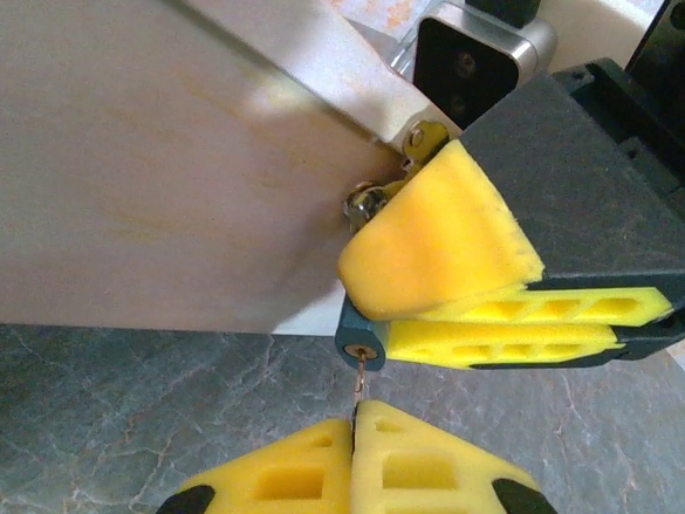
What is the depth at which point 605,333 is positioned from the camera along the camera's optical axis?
0.350 feet

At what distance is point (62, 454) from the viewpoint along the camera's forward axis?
0.482 feet

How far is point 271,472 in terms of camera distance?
0.233 feet

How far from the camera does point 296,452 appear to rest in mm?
74

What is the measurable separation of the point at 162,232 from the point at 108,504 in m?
0.10

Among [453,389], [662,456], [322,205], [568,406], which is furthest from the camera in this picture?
[662,456]

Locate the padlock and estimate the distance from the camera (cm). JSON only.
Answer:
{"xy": [357, 342], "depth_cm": 10.2}

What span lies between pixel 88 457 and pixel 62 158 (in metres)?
0.12

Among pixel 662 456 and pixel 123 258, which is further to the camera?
pixel 662 456

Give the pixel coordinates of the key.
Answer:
(358, 389)

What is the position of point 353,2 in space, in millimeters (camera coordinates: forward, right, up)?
(663, 15, 368)

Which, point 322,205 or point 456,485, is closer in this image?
point 456,485

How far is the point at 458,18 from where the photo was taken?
0.15 metres

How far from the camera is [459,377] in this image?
0.29 m

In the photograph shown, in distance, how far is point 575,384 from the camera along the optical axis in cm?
38.3

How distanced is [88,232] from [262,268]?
0.04m

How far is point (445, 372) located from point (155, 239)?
0.23 metres

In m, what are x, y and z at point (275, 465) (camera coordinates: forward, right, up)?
(0.071, -0.010, -0.032)

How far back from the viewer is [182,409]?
17.8 cm
